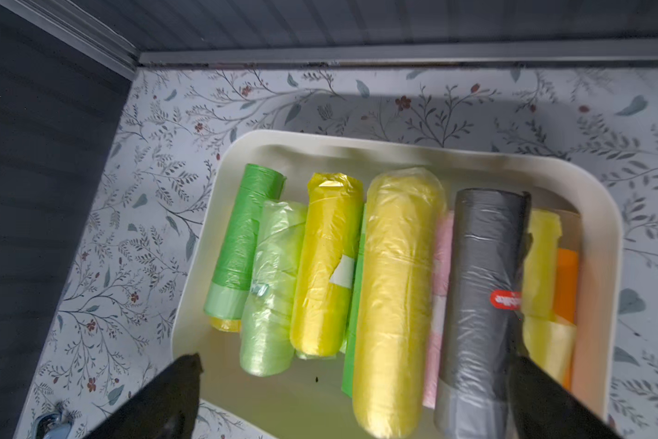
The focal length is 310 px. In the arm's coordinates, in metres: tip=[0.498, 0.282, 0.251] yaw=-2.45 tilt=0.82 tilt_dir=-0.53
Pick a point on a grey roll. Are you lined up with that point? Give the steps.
Grey roll: at (478, 308)
Spot straight below the gripper: (418, 334)
Offset right in the image ≈ 0.038 m
Offset up in the image ≈ 0.015 m
Image right, in the arm's axes = (cos(yaw), sin(yaw)) = (cos(-2.45), sin(-2.45)) = (-0.770, -0.638)
Image up, in the arm's axes = (-sin(yaw), cos(yaw)) = (0.638, -0.770)
Move = offset right * image right + offset up * image up = 0.038 * (-0.770, -0.638) + 0.015 * (0.638, -0.770) = (-0.020, -0.036) m
Target = tip + move = (0.498, 0.282) + (-0.020, -0.036) = (0.478, 0.246) m
Distance to move = sqrt((-0.020)^2 + (-0.036)^2) = 0.041 m
Lined up (within 0.02 m)? 0.041 >= 0.02, so no
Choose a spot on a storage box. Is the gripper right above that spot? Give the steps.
Storage box: at (358, 143)
Spot straight below the gripper: (418, 334)
Offset right in the image ≈ -0.056 m
Offset up in the image ≈ 0.153 m
Image right, in the arm's axes = (cos(yaw), sin(yaw)) = (cos(-2.45), sin(-2.45)) = (-0.770, -0.638)
Image up, in the arm's axes = (-sin(yaw), cos(yaw)) = (0.638, -0.770)
Move = offset right * image right + offset up * image up = -0.056 * (-0.770, -0.638) + 0.153 * (0.638, -0.770) = (0.141, -0.082) m
Target = tip + move = (0.498, 0.282) + (0.141, -0.082) = (0.639, 0.200) m
Distance to move = sqrt(0.141^2 + (-0.082)^2) = 0.163 m
Lined up (within 0.02 m)? 0.163 >= 0.02, so no
